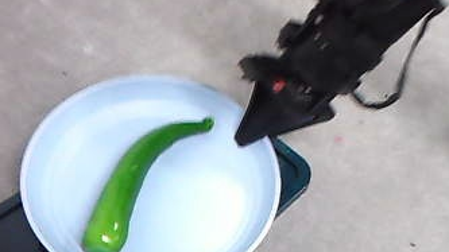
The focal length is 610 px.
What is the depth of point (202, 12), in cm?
68.7
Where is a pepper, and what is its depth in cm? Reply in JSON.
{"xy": [107, 232], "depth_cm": 46.9}
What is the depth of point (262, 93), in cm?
49.6
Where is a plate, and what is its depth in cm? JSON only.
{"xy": [208, 198], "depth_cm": 54.1}
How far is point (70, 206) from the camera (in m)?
0.497
